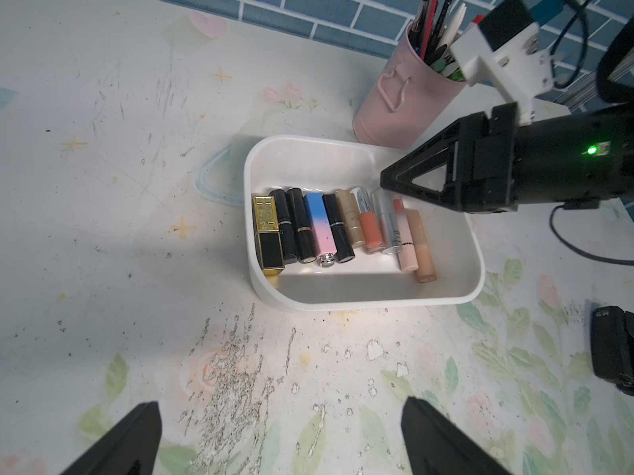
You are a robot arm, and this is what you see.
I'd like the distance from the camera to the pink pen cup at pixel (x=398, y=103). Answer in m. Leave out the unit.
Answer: 0.317
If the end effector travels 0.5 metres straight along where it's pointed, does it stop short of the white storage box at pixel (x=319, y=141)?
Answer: no
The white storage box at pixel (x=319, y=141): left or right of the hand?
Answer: right
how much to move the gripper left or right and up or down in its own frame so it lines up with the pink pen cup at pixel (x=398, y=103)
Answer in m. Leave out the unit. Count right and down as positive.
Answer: 0.141, -0.095
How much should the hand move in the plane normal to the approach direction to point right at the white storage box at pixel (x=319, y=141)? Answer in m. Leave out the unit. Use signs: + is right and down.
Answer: 0.040, -0.061
